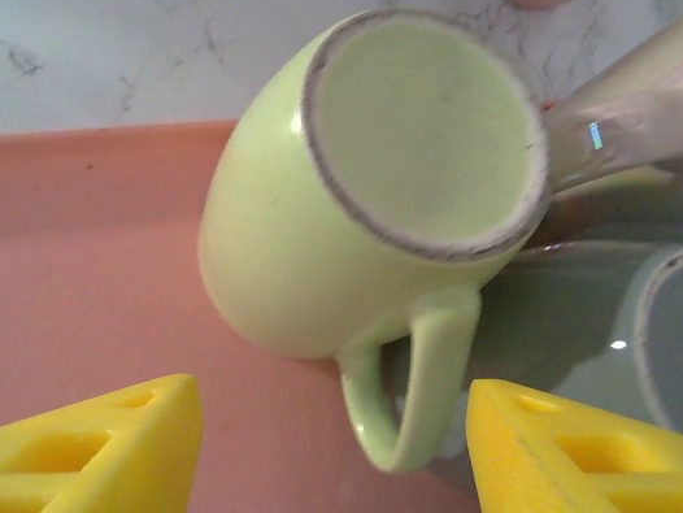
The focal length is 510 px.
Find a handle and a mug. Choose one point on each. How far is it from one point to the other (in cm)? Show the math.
Handle: at (651, 129), depth ≈ 13.0 cm
Mug: at (379, 182), depth ≈ 9.6 cm
Offset in the image plane ≈ 7.4 cm
Depth offset = 13.0 − 9.6 = 3.4 cm
Straight-line distance = √(offset in the image plane² + depth offset²) = √(7.4² + 3.4²) = 8.1 cm
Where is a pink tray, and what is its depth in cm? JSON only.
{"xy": [62, 298], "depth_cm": 16.6}
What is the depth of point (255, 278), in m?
0.124
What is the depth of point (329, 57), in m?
0.101
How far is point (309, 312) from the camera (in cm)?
11.8
